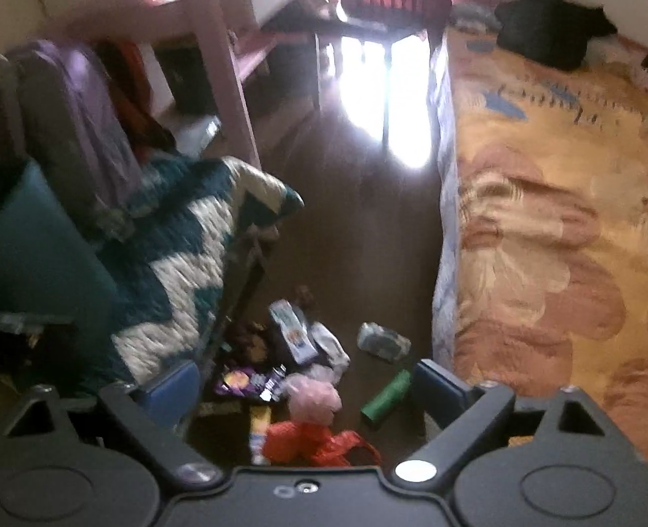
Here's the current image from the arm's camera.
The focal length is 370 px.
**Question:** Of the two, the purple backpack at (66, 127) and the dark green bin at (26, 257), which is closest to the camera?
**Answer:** The dark green bin, it seems.

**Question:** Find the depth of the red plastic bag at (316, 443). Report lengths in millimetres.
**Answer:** 713 mm from the camera.

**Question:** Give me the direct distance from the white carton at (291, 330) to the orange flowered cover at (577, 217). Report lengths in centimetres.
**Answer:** Best guess: 66.2 cm.

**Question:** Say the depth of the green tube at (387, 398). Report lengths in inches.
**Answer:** Estimated at 30.2 in.

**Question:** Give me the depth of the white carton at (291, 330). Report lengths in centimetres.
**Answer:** Depth: 87.1 cm.

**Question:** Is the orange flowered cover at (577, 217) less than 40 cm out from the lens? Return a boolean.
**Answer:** false

